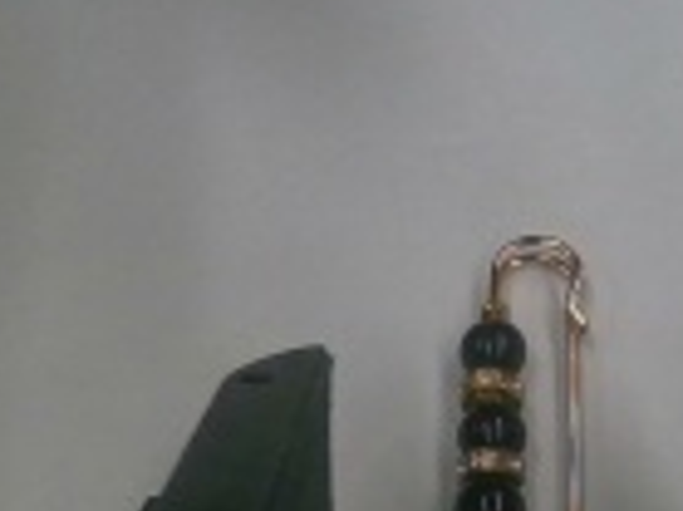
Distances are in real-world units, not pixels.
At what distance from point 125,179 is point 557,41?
2.58 inches

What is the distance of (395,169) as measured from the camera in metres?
0.147

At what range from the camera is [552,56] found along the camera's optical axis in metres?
0.157

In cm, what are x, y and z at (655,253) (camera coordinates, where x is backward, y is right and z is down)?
(-13.5, 4.0, 0.0)

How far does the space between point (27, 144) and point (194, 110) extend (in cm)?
2.4

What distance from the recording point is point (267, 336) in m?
0.133

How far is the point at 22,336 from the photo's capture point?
13.6cm

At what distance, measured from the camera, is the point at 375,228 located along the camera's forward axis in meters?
0.141

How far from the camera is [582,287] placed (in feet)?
0.435

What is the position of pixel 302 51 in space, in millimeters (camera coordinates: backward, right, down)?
(-162, -5, -30)

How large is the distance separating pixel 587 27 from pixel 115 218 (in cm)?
7.4

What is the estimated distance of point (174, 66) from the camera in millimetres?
162

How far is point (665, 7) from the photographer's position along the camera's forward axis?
0.531 ft

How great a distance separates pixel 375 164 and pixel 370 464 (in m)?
0.045

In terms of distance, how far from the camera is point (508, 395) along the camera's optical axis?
0.121 metres

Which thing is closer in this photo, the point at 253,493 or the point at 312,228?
the point at 253,493

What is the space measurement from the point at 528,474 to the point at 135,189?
67 mm

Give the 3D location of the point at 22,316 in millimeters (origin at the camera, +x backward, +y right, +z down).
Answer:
(-138, -40, 8)

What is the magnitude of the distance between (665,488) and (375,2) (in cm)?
8.8
